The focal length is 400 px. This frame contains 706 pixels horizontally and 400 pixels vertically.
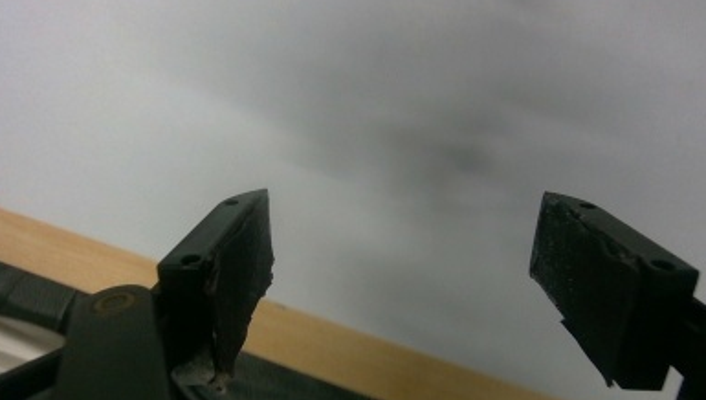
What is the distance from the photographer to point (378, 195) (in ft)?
0.482

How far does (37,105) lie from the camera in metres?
0.161

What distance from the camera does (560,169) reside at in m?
0.133

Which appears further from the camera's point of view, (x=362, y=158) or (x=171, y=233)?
(x=171, y=233)

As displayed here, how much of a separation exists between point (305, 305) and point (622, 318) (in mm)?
120

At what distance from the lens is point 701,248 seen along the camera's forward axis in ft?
0.433

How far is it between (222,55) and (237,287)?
0.095 meters

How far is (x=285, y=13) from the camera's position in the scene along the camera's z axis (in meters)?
0.135

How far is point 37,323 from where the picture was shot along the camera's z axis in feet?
0.606

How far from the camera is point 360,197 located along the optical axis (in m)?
0.148

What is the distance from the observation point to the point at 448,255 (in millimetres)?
149

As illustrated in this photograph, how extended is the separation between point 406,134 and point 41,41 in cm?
14.3

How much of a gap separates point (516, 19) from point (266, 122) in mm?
90

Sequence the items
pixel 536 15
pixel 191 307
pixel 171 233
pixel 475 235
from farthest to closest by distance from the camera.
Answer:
pixel 171 233
pixel 475 235
pixel 536 15
pixel 191 307

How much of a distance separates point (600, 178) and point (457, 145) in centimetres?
4.9

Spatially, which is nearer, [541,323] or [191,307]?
[191,307]

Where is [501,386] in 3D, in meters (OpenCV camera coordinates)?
(0.063, 0.079, 0.168)

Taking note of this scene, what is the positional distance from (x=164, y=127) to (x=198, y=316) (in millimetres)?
107

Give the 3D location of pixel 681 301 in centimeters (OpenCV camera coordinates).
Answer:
(5.5, 1.7, 6.5)

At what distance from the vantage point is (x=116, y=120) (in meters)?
0.157

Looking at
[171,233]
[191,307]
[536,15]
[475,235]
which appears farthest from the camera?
[171,233]

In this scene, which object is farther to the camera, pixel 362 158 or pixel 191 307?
pixel 362 158

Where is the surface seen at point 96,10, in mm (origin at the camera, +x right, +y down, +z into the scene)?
(-93, -69, 146)
